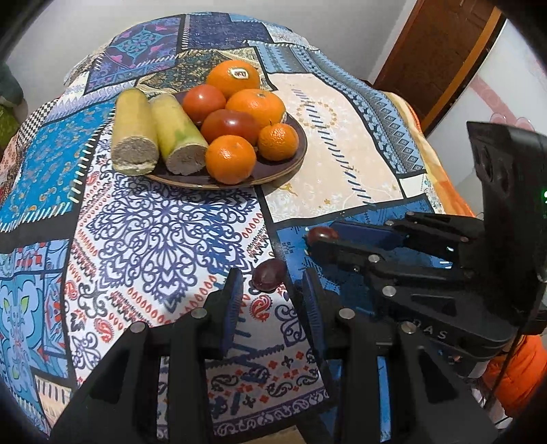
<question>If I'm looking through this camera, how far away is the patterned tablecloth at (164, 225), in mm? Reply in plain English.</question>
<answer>That's 137 millimetres.</answer>
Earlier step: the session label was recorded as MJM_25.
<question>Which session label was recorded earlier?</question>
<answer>MJM_25</answer>
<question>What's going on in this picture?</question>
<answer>A black gripper reaches over a table covered in a blue and white patterned cloth, with a small dark round object by its fingers and a dish of orange, red and yellow-green fruit-like items beyond.</answer>
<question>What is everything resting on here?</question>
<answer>A patterned cloth on a table</answer>
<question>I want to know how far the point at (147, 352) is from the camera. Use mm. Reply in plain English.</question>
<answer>About 54 millimetres.</answer>
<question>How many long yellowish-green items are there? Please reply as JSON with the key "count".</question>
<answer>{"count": 2}</answer>
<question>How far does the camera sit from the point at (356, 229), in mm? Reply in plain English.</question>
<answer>The point at (356, 229) sits about 151 millimetres away.</answer>
